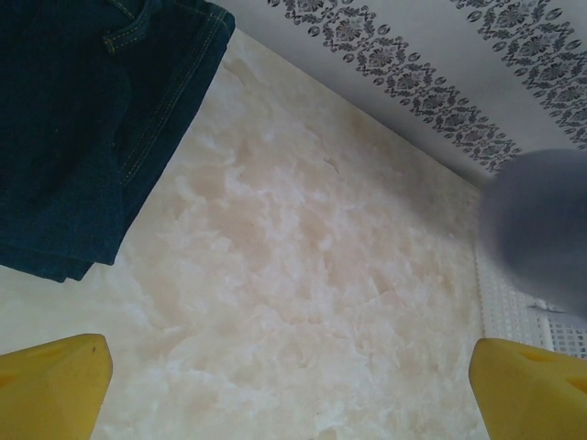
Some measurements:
The nearer to the camera, of the spot at pixel (337,236) and the spot at pixel (132,333), is the spot at pixel (132,333).
The nearer to the camera, of the spot at pixel (348,35) and the spot at pixel (260,206), is the spot at pixel (260,206).
The nearer to the camera, of the spot at pixel (71,330) and the spot at pixel (408,348), is the spot at pixel (71,330).
The z-distance from the camera to the spot at pixel (394,25) is 0.41 meters.
The spot at pixel (132,333) and the spot at pixel (394,25) sit about 0.42 meters from each other.
